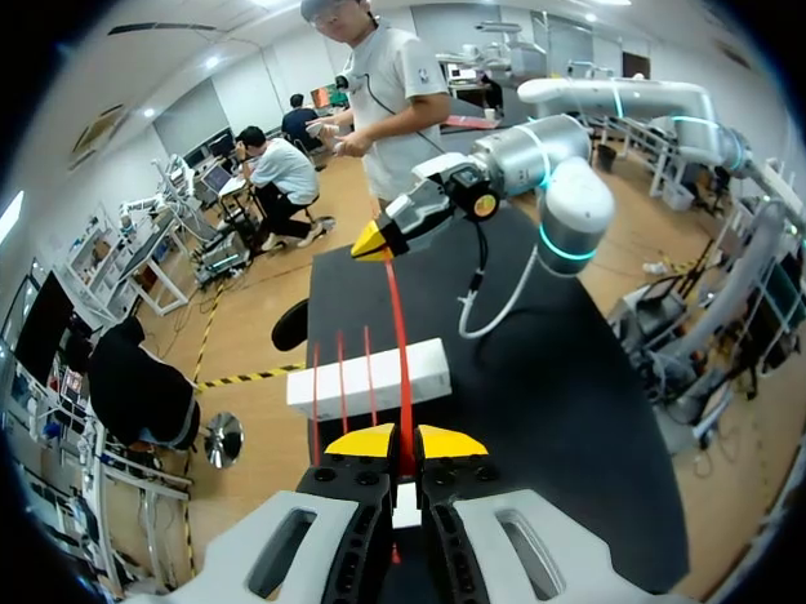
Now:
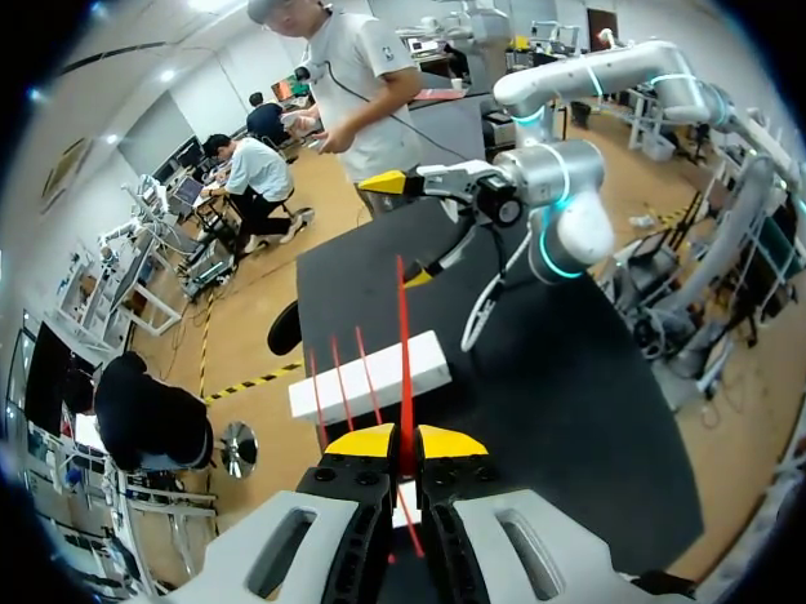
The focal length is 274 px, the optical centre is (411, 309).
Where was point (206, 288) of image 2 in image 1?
[218, 278]
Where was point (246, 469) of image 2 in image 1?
[228, 460]
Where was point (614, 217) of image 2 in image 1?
[627, 259]
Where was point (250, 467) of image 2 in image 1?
[232, 460]
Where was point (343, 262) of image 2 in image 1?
[359, 268]
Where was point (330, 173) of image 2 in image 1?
[356, 187]
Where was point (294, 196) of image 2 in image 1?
[318, 203]
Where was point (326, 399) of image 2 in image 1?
[324, 393]
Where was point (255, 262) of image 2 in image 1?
[270, 261]
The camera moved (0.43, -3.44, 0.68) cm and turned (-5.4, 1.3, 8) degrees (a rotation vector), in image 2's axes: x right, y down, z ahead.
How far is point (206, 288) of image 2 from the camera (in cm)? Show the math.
Match in image 1: (218, 278)
Lens distortion: too large to triangulate
Depth by eye ≈ 223.0 cm
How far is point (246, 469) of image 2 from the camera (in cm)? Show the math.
Match in image 1: (228, 460)
Lens distortion: too large to triangulate
Depth by eye ≈ 122.6 cm
